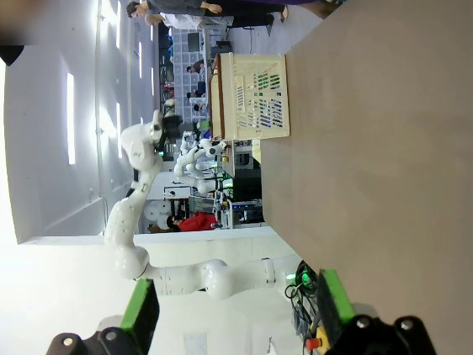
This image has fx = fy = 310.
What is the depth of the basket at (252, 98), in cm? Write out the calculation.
Physical size ~ 23.5 cm
Opposite edges: (247, 54), (251, 139)
Size in pixels = sqrt((251 - 247)**2 + (139 - 54)**2) = 85 px
Depth = focal length * physical size / size in pixels = 310 * 23.5 / 85 = 85.7 cm
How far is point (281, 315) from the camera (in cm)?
150.6
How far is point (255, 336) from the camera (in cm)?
151.1
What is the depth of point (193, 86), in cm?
537.0
